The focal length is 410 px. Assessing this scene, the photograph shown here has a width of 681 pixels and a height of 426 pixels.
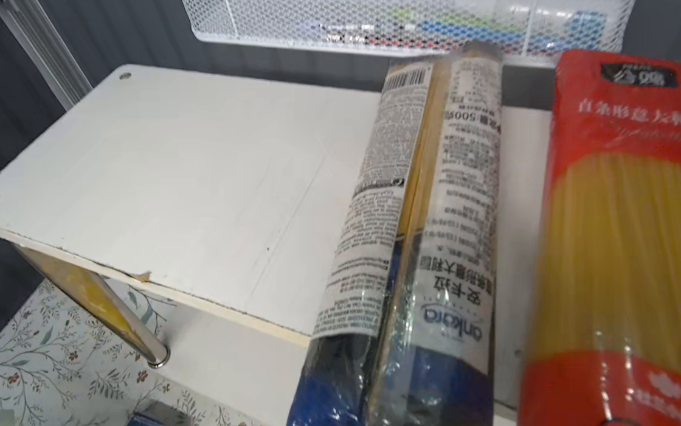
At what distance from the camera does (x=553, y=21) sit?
30.6 centimetres

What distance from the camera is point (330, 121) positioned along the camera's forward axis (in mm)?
317

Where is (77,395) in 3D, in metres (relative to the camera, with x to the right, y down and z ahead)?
(-0.378, 0.246, 0.572)

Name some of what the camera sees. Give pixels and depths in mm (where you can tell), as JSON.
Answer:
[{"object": "clear-and-blue pasta bag", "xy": [416, 244]}, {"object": "red pasta bag", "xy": [641, 244], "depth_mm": 179}]

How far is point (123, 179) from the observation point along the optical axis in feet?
1.000

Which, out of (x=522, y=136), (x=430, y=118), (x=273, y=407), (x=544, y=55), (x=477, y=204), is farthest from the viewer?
(x=273, y=407)

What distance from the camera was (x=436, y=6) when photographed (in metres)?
0.326

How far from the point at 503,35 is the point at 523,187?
0.451ft

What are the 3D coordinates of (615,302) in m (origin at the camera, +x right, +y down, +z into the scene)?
(0.108, 0.033, 0.163)

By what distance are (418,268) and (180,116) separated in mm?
255

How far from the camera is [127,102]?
374 millimetres

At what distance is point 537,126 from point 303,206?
167 mm

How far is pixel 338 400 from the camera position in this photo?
16.0 cm

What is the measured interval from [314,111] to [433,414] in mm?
236

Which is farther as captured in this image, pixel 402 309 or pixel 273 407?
pixel 273 407

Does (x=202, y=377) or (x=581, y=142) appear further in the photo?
(x=202, y=377)

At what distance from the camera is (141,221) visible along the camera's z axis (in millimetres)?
275

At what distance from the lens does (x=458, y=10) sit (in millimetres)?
323
